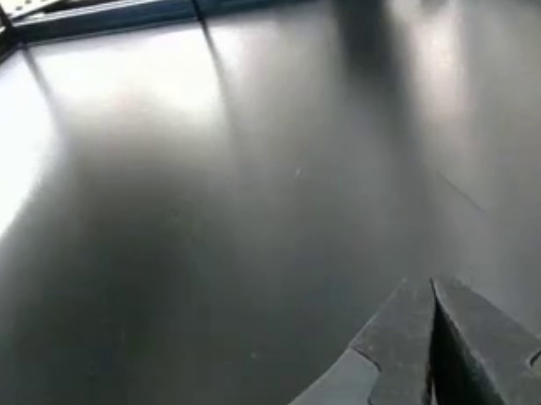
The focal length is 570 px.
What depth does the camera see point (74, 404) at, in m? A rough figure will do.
0.24
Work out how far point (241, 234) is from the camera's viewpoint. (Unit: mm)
293
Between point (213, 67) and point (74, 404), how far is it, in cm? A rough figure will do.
30
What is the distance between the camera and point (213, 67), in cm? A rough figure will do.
47
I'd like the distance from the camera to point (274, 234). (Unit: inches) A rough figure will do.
11
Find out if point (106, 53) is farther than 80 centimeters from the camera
no
